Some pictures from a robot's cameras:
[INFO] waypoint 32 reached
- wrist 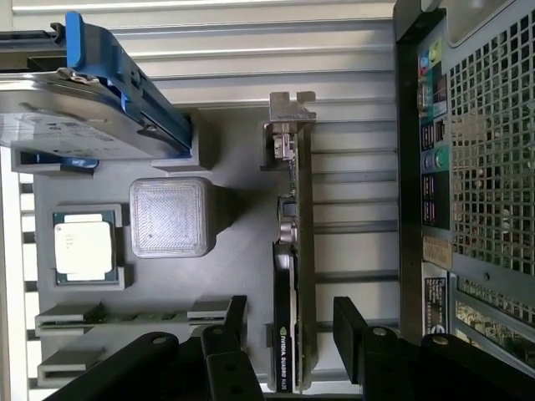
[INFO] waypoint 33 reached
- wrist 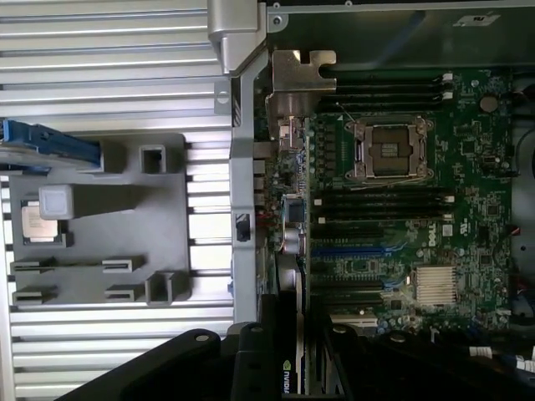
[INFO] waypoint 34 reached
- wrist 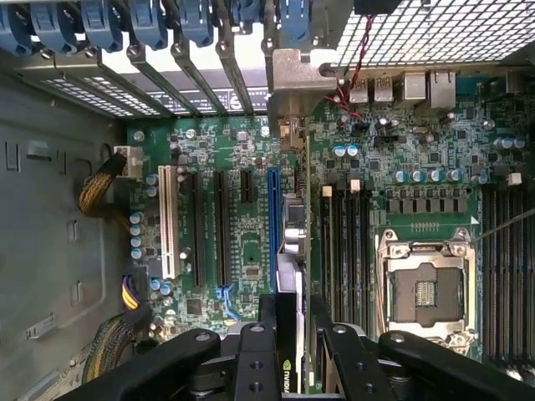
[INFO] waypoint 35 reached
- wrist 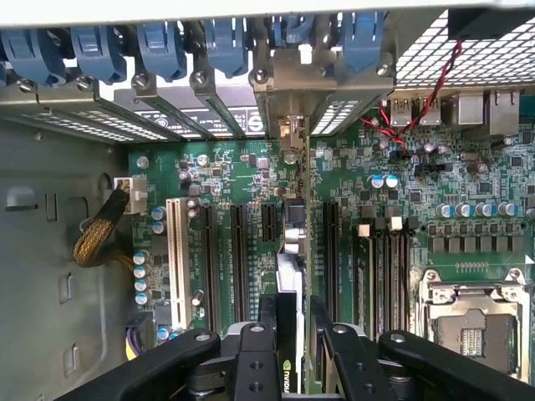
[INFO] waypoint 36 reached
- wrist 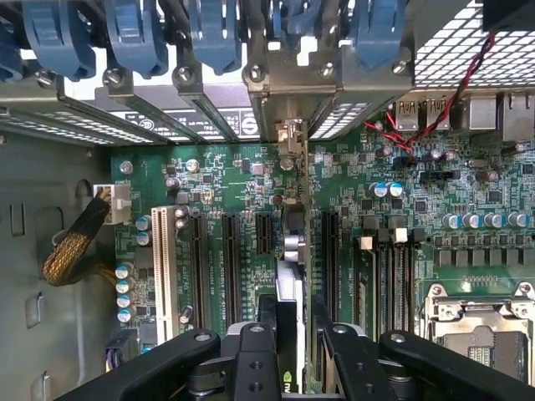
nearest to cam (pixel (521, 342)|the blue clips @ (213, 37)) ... blue clips @ (213, 37)
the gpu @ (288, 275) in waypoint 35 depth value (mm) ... 152
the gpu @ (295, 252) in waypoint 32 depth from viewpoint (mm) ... 186
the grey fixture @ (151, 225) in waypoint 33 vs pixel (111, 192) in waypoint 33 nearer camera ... pixel (111, 192) in waypoint 33
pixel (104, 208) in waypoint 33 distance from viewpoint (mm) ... 331
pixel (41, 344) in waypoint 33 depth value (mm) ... 420
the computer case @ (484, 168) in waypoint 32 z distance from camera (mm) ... 167
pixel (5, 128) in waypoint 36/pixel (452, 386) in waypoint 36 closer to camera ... pixel (452, 386) in waypoint 36
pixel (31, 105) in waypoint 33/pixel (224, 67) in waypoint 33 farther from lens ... pixel (31, 105) in waypoint 33
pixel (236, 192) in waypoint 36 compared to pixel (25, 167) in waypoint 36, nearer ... pixel (25, 167) in waypoint 36
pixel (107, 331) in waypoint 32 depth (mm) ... 256
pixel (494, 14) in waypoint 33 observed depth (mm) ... 253
